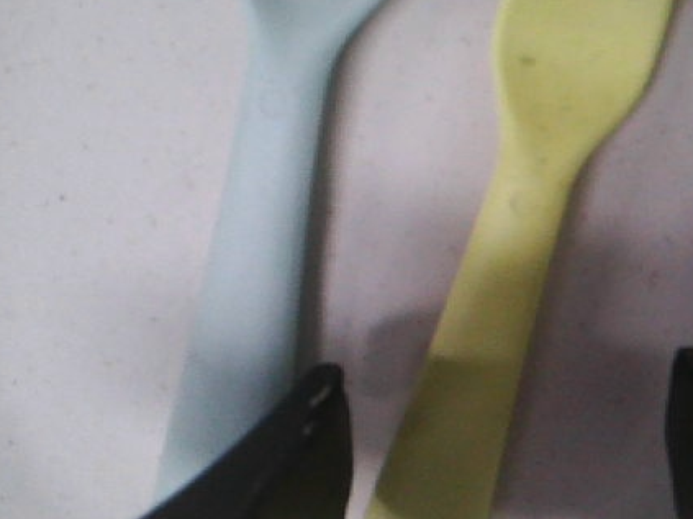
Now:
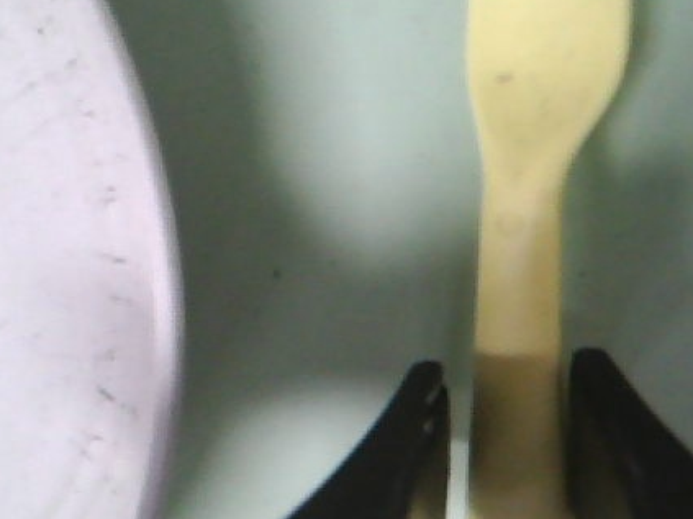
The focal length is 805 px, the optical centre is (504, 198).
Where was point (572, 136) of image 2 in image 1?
moved
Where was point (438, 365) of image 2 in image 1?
on the gripper
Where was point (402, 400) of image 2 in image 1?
on the gripper
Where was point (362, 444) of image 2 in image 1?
on the gripper
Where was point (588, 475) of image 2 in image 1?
on the gripper
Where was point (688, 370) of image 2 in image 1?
out of view
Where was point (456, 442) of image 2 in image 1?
on the gripper
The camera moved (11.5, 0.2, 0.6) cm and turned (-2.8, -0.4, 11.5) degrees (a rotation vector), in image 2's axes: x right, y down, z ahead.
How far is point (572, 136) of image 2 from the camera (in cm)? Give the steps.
Match in image 1: it moved, so can't triangulate
Depth: about 11.1 cm
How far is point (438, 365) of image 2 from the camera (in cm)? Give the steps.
Match in image 1: it moves with the camera, so can't triangulate
Depth: about 10.9 cm
